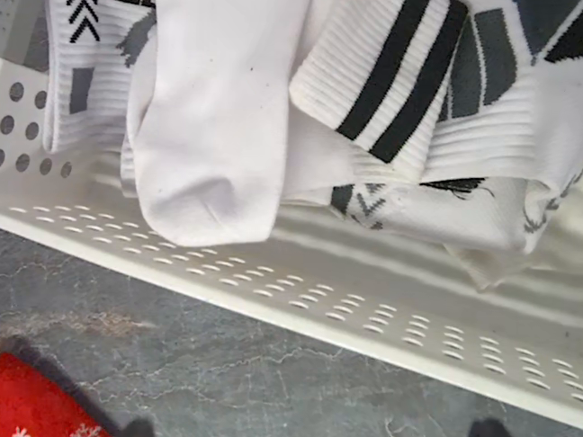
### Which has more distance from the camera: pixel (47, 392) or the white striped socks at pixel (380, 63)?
Pixel (47, 392).

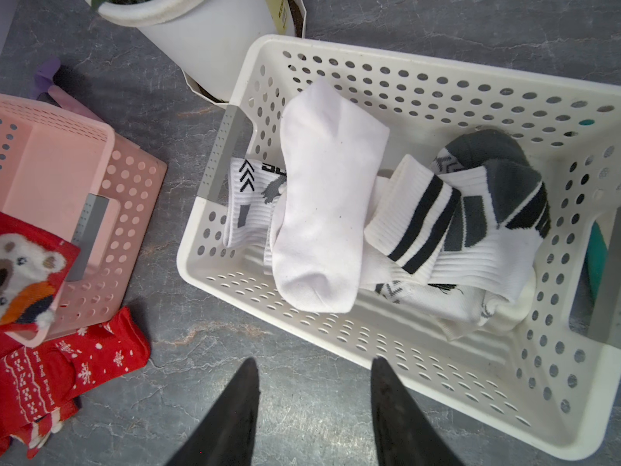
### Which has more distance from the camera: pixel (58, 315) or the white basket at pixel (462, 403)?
Pixel (58, 315).

